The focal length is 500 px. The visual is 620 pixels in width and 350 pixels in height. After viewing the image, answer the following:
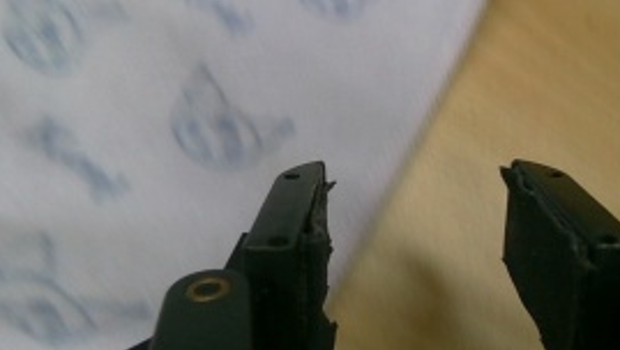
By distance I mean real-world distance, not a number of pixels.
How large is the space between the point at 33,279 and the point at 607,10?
186 millimetres

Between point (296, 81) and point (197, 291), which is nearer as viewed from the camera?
point (197, 291)

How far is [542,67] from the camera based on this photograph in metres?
0.150

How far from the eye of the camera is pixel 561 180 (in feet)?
0.275

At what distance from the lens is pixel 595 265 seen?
0.064 meters

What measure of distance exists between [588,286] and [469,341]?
71mm

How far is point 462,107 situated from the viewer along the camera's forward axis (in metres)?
0.145

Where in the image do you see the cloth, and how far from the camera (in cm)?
[118,63], 14.3 cm

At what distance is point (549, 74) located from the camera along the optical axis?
0.492 ft

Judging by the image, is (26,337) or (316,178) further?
(26,337)

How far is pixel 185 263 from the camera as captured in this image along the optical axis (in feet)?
0.416

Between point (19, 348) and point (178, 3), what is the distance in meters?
0.097

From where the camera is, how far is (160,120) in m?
0.138

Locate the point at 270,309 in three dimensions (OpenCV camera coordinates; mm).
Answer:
(-5, 19, 73)

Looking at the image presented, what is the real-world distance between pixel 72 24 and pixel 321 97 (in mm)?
72

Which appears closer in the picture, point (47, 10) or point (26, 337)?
point (26, 337)

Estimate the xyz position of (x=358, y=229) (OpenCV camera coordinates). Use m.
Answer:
(0.013, 0.014, 0.133)

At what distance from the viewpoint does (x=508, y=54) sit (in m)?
0.151
